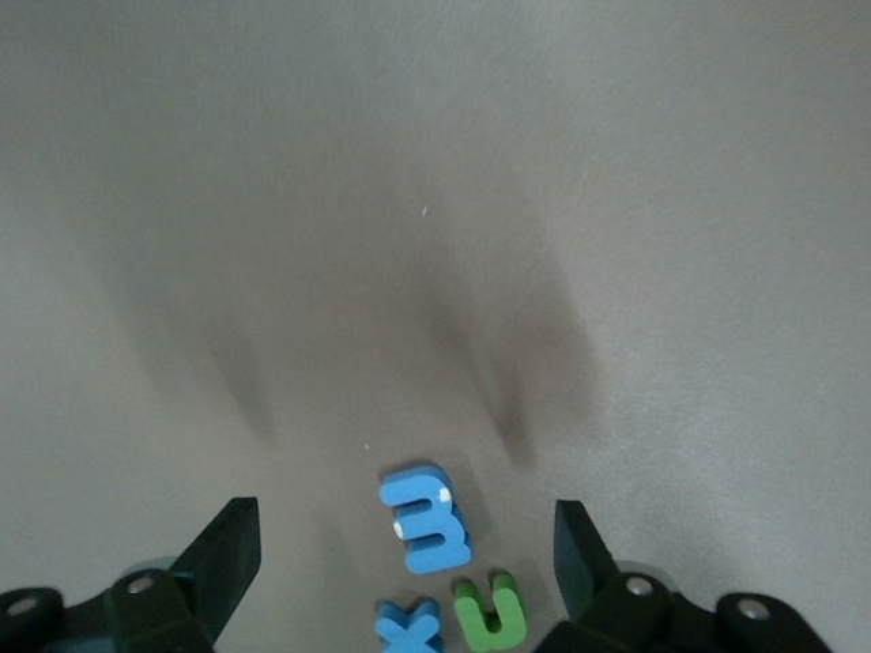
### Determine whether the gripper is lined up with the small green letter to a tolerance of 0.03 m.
No

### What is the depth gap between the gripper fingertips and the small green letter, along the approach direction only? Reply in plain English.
Looks like 0.020 m.

